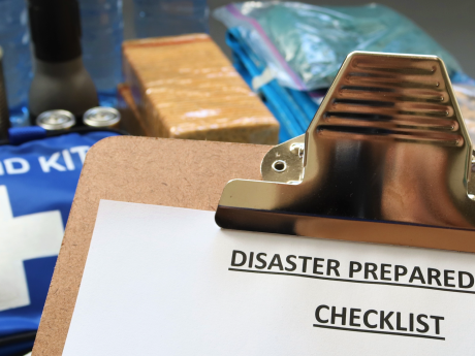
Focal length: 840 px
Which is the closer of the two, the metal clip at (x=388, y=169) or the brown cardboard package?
The metal clip.
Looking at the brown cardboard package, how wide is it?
73 mm.
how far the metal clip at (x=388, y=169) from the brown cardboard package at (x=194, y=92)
312 mm.
